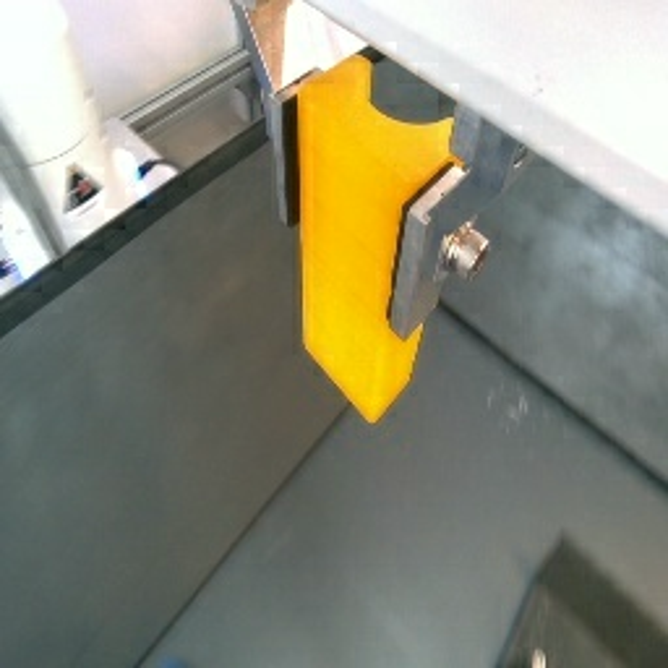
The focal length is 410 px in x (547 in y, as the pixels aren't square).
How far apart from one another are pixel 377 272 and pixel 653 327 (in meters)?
0.389

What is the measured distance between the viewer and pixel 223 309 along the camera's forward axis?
13.90 inches

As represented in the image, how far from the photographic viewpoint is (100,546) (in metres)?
0.302

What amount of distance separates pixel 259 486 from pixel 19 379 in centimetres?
19.5

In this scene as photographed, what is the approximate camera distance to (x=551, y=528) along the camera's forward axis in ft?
1.229

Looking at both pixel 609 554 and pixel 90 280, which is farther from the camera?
pixel 609 554

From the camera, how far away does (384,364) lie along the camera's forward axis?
170 millimetres

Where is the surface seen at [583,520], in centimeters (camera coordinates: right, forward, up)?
(24.0, 37.8, -12.9)

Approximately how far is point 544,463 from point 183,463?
0.342 meters

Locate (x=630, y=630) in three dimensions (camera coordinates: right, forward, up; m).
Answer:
(0.235, 0.314, -0.170)

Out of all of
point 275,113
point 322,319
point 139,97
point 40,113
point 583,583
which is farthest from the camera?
point 139,97

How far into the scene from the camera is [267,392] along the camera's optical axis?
1.235ft

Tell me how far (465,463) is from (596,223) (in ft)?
0.753

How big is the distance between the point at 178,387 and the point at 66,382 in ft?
0.258

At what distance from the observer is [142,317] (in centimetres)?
31.7

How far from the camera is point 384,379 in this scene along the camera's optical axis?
0.578 feet

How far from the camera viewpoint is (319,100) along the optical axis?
13.0 cm

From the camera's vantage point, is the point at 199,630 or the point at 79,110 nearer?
the point at 199,630

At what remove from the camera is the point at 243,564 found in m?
0.360

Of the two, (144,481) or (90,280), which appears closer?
(90,280)

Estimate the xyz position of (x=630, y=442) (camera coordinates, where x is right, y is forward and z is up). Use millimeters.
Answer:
(301, 400, -78)

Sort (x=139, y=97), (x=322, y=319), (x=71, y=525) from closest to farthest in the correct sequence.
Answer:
(x=322, y=319)
(x=71, y=525)
(x=139, y=97)

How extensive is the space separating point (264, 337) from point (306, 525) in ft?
0.444
